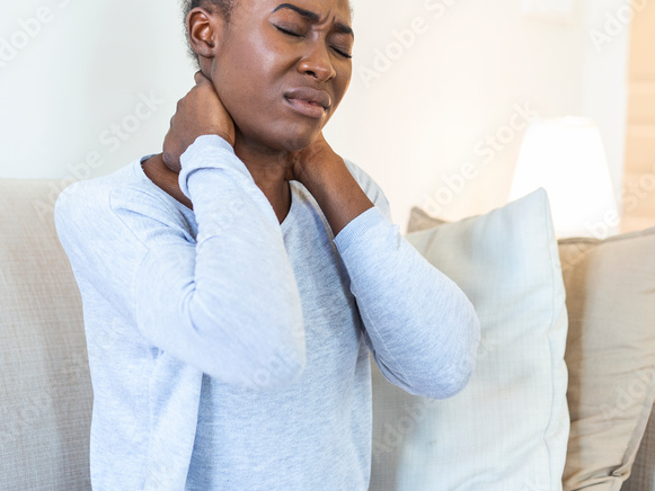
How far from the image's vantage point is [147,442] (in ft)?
2.84

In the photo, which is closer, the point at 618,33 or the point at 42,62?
the point at 42,62

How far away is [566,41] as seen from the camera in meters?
2.38

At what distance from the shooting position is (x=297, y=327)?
0.80m

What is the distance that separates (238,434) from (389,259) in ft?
0.74

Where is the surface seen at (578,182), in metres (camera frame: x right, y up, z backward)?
(0.53, 0.13, -1.91)

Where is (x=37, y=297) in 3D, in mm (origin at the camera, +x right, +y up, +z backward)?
(-343, -62, -1097)

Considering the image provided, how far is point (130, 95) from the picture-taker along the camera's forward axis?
144cm

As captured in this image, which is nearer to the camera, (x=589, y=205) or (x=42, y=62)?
(x=42, y=62)

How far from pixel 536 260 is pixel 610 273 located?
160 millimetres

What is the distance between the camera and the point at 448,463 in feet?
3.73

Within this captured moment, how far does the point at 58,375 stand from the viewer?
1089mm

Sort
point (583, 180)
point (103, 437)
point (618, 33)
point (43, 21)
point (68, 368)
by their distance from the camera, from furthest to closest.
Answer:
point (618, 33)
point (583, 180)
point (43, 21)
point (68, 368)
point (103, 437)

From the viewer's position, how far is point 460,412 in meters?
1.15

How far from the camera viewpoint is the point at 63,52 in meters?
1.36

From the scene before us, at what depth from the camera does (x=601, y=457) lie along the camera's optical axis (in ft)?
4.00

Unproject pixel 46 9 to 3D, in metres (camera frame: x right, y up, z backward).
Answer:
(-0.41, 0.35, -1.33)

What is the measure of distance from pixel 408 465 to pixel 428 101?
1060mm

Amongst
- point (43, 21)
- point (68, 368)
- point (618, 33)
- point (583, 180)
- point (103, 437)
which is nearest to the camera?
point (103, 437)

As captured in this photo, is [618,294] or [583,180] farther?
[583,180]

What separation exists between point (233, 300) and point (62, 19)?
76cm

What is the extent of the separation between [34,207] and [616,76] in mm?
1805

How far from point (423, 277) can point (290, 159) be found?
199 millimetres
